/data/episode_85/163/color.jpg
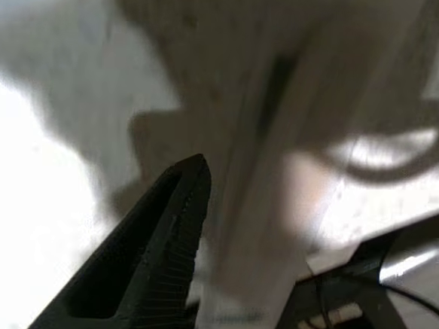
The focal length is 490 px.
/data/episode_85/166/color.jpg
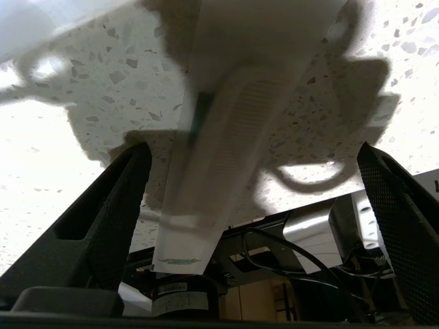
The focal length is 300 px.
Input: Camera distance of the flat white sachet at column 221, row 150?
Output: 5.2 inches
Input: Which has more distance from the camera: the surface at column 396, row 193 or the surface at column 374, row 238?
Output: the surface at column 374, row 238
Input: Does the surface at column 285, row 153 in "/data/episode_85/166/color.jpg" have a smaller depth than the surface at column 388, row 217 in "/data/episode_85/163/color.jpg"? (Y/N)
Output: Y
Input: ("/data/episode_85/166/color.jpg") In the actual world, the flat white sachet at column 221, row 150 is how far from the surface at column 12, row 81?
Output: 3.2 inches
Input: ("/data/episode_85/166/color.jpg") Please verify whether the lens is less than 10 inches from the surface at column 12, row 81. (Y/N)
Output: Y
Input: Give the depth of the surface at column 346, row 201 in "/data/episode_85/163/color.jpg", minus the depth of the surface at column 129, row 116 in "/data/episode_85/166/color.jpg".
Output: 2.3 inches
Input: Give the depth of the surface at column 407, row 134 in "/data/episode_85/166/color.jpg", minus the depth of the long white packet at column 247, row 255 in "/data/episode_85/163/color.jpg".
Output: -2.2 inches
